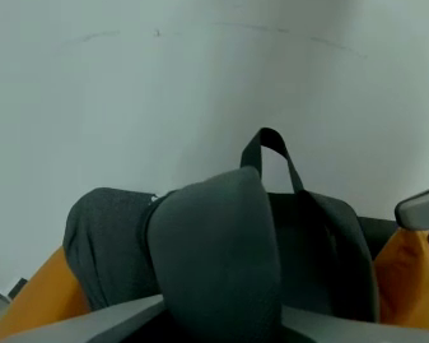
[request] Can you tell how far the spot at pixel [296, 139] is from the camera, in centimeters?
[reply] It's 31.8 centimeters away.
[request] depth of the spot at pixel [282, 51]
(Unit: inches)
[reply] It's 10.7 inches away.
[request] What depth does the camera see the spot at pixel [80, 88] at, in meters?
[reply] It's roughly 0.293 meters from the lens.
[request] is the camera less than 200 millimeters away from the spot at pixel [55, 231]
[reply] no
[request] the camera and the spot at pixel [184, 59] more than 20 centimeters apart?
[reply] yes
